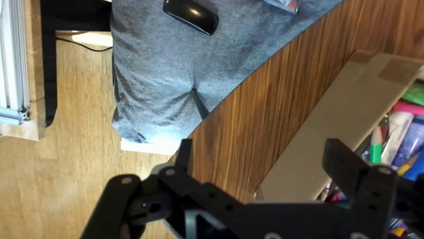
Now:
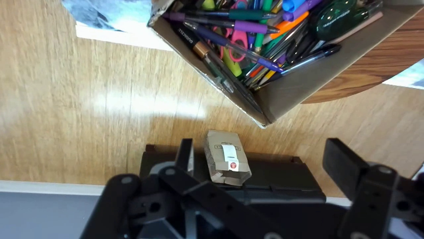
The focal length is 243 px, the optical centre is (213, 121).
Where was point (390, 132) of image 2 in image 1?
out of view
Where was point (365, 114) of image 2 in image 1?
out of view
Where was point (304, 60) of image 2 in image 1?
out of view
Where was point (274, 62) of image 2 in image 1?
out of view
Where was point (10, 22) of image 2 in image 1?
[78, 129]
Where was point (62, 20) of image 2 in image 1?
hidden
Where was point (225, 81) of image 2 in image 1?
out of view
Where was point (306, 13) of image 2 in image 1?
hidden
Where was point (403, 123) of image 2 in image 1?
out of view
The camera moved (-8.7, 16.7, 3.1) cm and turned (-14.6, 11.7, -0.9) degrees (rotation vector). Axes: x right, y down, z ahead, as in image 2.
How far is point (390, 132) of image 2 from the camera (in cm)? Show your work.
In image 1: out of view, so can't triangulate
Estimated depth ≈ 183.4 cm
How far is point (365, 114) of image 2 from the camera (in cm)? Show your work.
In image 1: out of view, so can't triangulate
Estimated depth ≈ 169.4 cm
